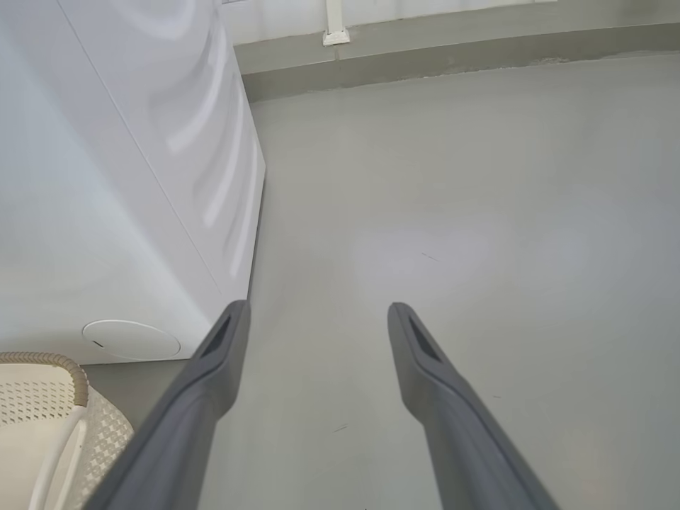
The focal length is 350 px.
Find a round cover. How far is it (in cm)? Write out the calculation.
Pixel: (130, 339)
Edge pixels: (83, 328), (178, 352)
Span in the image = sqrt((178 - 83)^2 + (352 - 328)^2) = 98 px
True span: about 10.9 cm
Distance = focal length * true span / span in the image = 350 * 10.9 / 98 = 38.9 cm
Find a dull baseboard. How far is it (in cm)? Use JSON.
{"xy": [491, 49], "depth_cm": 78.1}
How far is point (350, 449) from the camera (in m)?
0.359
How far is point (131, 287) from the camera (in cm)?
32.0
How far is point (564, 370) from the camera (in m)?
0.366
